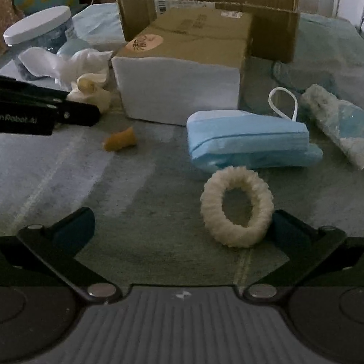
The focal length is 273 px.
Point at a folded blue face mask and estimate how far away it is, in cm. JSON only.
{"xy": [247, 139], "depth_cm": 15.5}
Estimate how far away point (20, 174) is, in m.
0.196
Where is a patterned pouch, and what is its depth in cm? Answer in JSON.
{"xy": [346, 125], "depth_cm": 16.9}
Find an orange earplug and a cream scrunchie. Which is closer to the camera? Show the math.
Orange earplug: at (121, 141), depth ≈ 19.9 cm
Cream scrunchie: at (231, 236), depth ≈ 13.6 cm
Comparison: 13.6 < 19.9
Answer: cream scrunchie
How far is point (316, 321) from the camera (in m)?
0.042
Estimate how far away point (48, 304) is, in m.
0.048
